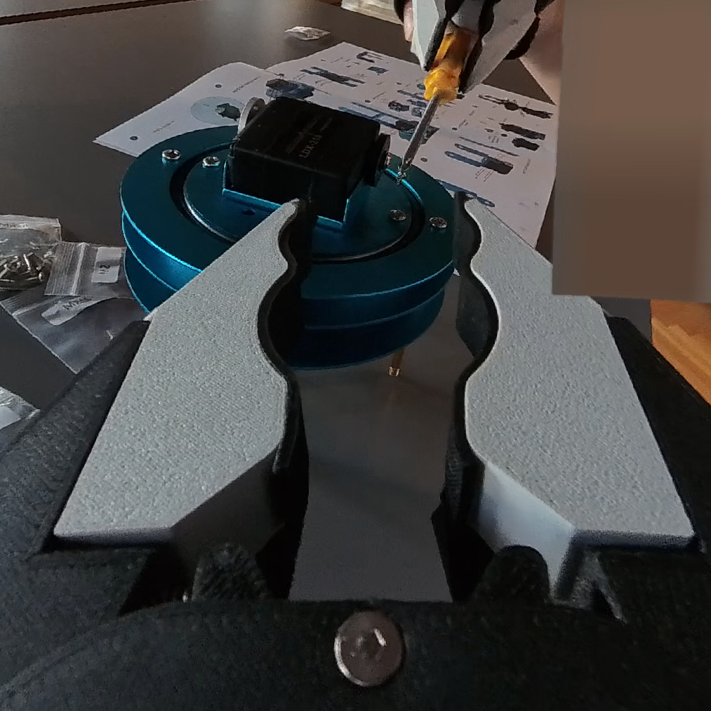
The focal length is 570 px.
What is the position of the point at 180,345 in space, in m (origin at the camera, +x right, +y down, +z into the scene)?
(-0.027, -0.003, 0.091)

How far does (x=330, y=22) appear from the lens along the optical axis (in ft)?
2.353

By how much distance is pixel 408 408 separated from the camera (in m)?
0.236

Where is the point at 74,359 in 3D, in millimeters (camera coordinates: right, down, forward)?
(-105, -2, 225)

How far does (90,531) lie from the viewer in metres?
0.070

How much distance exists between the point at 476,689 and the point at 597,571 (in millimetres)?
19

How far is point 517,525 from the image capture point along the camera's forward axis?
0.234 feet

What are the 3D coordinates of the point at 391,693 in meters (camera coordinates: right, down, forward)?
(0.003, 0.027, 0.053)

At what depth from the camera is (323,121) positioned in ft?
0.612

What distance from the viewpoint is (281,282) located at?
0.337 ft

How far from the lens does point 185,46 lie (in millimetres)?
529

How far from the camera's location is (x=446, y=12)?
254 millimetres

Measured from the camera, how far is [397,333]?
0.180 meters
